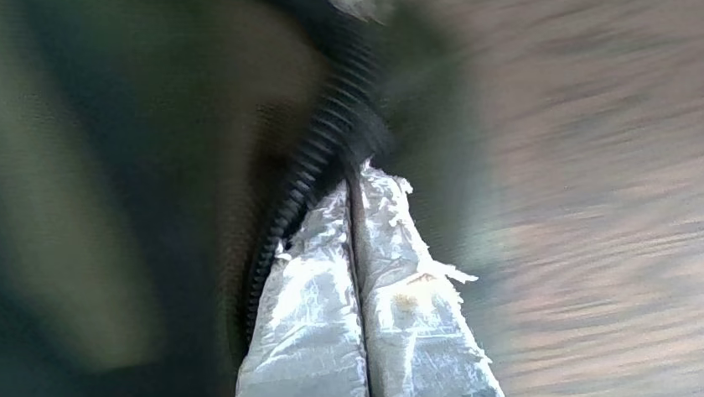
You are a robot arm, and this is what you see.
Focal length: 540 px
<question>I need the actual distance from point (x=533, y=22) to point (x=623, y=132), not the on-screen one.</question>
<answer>Approximately 6.8 cm.</answer>
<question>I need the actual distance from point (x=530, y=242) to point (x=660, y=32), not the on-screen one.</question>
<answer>Approximately 11.1 cm.</answer>
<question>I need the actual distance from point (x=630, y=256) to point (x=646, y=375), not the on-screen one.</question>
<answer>Approximately 6.8 cm.</answer>
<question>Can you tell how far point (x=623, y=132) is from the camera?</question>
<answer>Approximately 26.8 cm.</answer>
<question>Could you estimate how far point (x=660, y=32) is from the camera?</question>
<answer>Approximately 25.7 cm.</answer>
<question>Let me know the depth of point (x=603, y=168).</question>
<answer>Approximately 27.2 cm.</answer>
